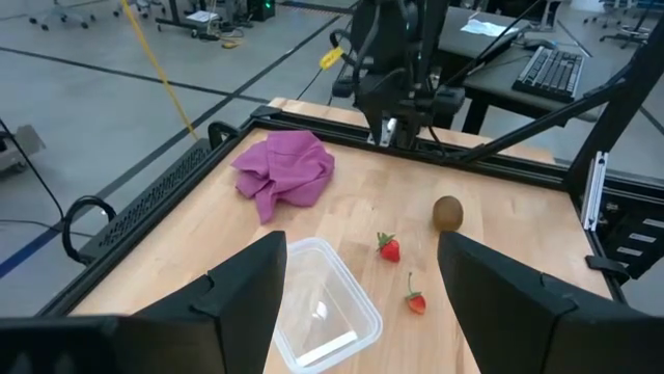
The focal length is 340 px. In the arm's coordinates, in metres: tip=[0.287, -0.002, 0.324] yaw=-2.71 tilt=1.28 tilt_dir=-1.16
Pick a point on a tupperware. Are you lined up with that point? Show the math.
Tupperware: pixel (323, 305)
Spot straight below the gripper: below the image
Offset right in the image ≈ 0.000 m
Offset up in the image ≈ 0.199 m
Image right, in the arm's axes = (cos(yaw), sin(yaw)) = (cos(-2.71), sin(-2.71)) = (-0.908, -0.418)
Image up, in the arm's axes = (-sin(yaw), cos(yaw)) = (0.418, -0.908)
Move = offset right · image right + offset up · image up = 0.000 · (-0.908, -0.418) + 0.199 · (0.418, -0.908) = (0.083, -0.181) m
Target = tip + move = (0.287, -0.002) + (0.083, -0.181) = (0.370, -0.183) m
Distance to move = √(0.083² + (-0.181)²) = 0.199 m
Lined up (within 0.02 m)? 0.199 ≥ 0.02, so no
